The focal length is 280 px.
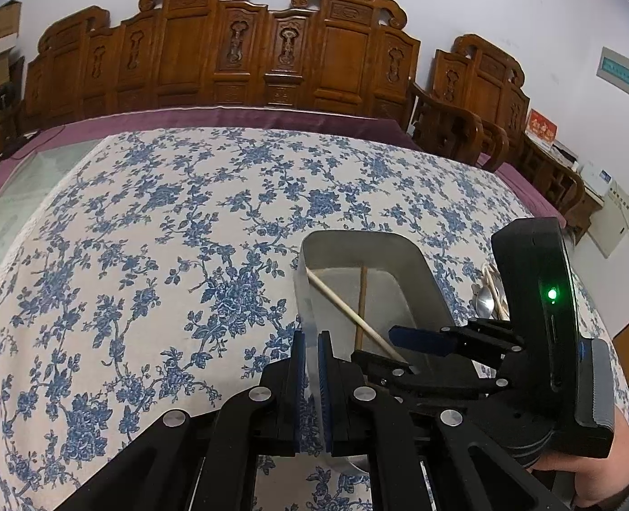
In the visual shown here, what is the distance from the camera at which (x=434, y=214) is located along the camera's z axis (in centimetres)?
43.3

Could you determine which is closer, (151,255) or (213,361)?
(213,361)

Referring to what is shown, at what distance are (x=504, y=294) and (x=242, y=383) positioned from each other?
35.3 centimetres

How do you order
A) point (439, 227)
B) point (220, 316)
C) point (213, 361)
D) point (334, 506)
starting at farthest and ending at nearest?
point (439, 227) > point (220, 316) > point (213, 361) > point (334, 506)

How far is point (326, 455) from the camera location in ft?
0.554

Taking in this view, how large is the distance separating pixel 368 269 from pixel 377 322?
67mm

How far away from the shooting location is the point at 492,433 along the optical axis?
0.252 ft

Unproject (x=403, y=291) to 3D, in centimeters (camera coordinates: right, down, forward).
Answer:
(9.8, 3.9, 29.5)

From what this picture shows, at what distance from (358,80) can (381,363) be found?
1246 mm

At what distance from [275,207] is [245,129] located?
0.301 meters

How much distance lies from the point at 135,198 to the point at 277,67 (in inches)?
38.61

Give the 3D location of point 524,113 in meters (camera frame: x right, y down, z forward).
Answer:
(1.258, -0.879, 1.153)

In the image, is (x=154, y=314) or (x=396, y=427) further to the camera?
(x=154, y=314)

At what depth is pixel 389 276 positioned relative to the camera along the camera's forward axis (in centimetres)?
30.8

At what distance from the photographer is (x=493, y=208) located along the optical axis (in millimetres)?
519

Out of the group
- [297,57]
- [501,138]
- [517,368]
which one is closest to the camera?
[517,368]

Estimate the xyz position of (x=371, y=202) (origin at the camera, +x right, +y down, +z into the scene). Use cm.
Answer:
(8.7, -8.1, 41.7)

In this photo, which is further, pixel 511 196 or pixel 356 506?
pixel 511 196

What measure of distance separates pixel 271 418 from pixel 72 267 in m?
0.320

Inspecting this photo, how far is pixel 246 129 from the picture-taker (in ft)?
1.809

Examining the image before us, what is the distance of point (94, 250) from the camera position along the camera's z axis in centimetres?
25.9

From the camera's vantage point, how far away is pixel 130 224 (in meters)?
0.299

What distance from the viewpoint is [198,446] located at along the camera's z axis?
2.45 inches
